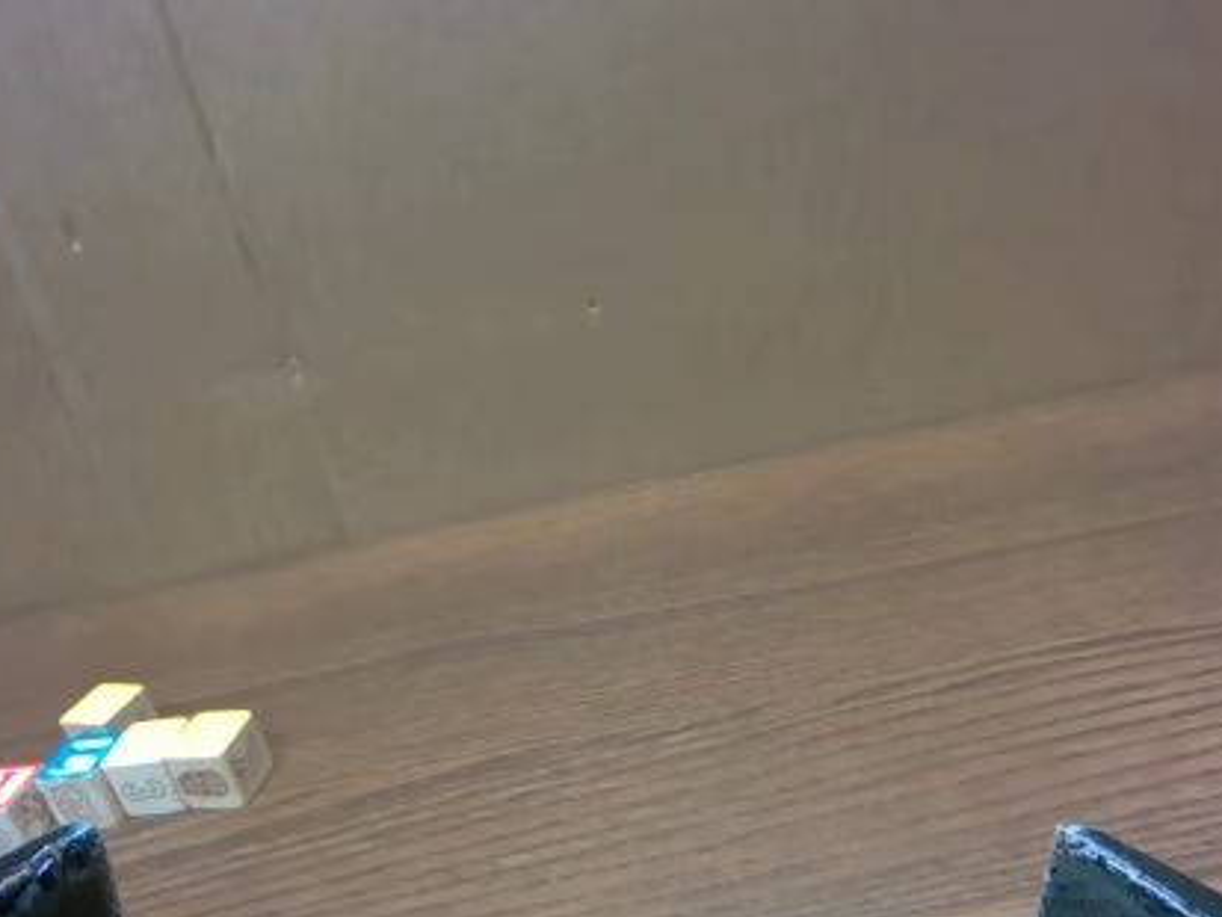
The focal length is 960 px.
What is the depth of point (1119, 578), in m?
0.425
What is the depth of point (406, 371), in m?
0.599
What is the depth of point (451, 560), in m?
0.594
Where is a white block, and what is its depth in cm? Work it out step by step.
Location: (137, 764)
Edges: (144, 723), (144, 814)
Size in the image = 814 − 723 = 91 px
Physical size ≈ 4.0 cm
Depth = focal length × physical size ÷ size in the image = 960 × 4.0 ÷ 91 = 42.2 cm
